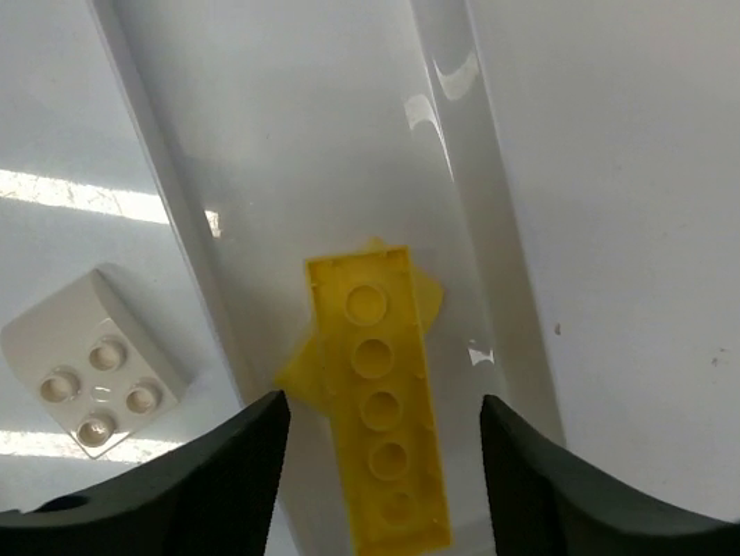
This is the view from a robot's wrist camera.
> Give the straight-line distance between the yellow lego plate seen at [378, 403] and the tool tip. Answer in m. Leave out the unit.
0.014
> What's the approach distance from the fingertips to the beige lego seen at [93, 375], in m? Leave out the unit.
0.010
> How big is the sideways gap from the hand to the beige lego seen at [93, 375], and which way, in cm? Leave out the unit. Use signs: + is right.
-8.6
